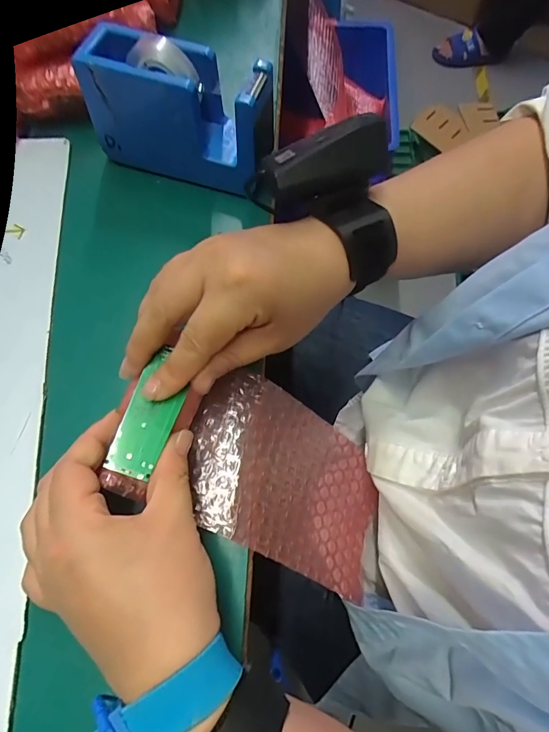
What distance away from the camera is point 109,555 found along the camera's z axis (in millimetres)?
177

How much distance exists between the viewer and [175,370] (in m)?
0.22

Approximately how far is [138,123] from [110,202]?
71 millimetres

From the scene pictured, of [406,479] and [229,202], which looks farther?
[229,202]

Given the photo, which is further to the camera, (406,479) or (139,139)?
(139,139)

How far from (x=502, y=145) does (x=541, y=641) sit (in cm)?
28.5

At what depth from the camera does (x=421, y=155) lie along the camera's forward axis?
4.136ft

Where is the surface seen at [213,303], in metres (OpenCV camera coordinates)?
(-0.031, -0.032, 0.208)

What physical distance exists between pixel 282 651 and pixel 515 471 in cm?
32.1

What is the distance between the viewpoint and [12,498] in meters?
0.24

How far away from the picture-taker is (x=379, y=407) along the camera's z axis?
31.2 centimetres

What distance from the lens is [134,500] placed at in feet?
0.72

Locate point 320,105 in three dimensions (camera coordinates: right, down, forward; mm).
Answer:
(117, -659, 1043)

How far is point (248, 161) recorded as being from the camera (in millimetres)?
297

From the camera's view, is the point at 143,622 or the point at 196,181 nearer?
the point at 143,622

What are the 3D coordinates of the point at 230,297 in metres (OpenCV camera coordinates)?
(-0.022, -0.034, 0.204)

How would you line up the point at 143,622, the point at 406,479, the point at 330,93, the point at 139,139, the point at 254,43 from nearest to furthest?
the point at 143,622
the point at 406,479
the point at 139,139
the point at 254,43
the point at 330,93

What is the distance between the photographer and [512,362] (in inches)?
8.76

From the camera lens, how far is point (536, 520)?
167 millimetres

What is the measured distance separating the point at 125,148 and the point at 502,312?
0.964 feet

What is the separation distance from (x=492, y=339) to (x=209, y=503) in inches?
7.20

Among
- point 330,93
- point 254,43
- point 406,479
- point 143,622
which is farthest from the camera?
point 330,93

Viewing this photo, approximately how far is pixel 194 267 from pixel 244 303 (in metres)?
0.03
